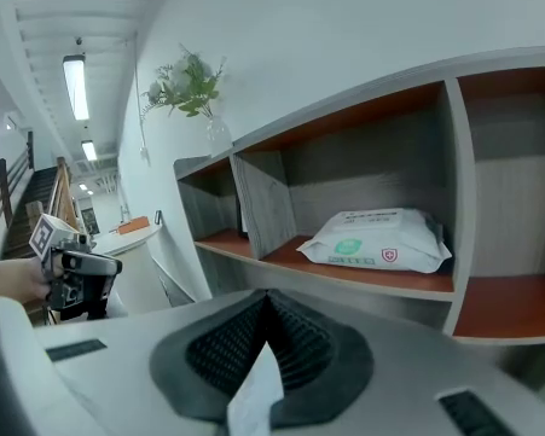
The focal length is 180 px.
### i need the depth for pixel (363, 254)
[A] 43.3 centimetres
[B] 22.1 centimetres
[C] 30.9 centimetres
[B] 22.1 centimetres

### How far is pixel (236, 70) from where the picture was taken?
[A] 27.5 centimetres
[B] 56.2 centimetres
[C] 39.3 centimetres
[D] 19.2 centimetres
[C] 39.3 centimetres

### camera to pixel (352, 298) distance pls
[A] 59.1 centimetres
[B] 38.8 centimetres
[B] 38.8 centimetres

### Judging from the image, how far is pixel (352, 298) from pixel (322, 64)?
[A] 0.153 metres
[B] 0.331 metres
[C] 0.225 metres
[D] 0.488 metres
[D] 0.488 metres

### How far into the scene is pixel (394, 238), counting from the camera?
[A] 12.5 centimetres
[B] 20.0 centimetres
[B] 20.0 centimetres

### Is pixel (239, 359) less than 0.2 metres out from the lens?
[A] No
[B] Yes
[B] Yes

